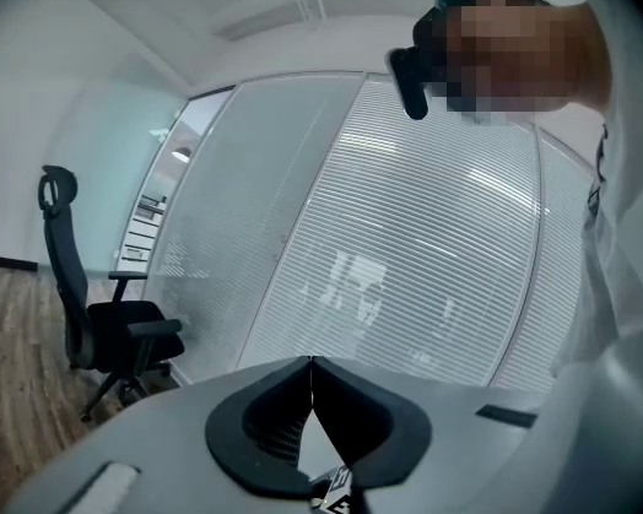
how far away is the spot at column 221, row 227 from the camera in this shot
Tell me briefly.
102.0 cm, roughly.

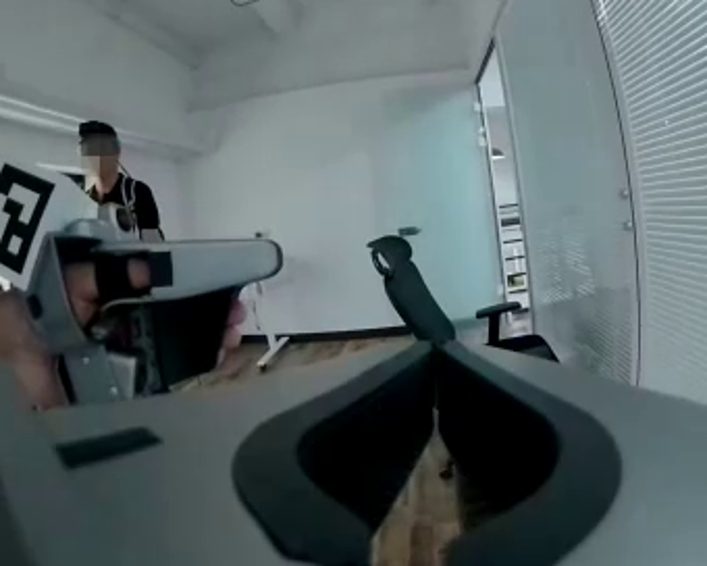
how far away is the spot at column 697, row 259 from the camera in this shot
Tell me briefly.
44.8 cm, roughly.

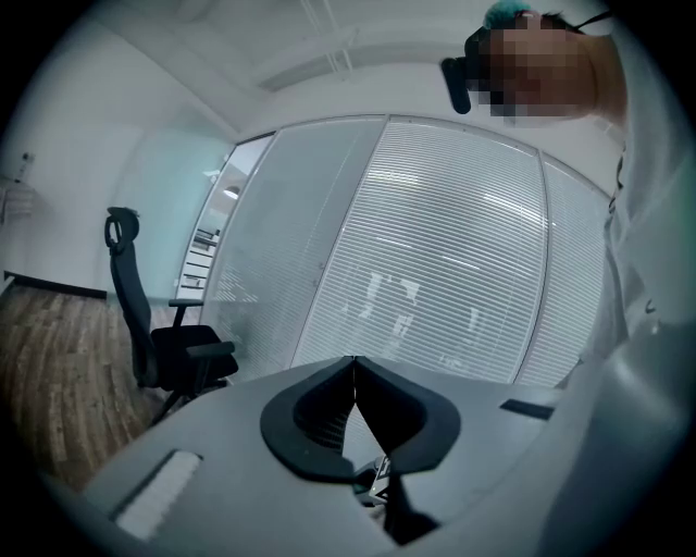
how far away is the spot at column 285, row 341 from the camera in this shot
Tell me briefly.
90.5 cm, roughly.

